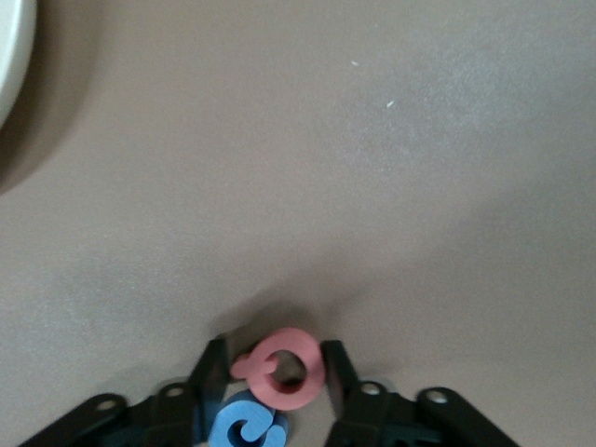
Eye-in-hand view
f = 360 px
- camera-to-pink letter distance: 15.6 cm
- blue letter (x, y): [246, 426]
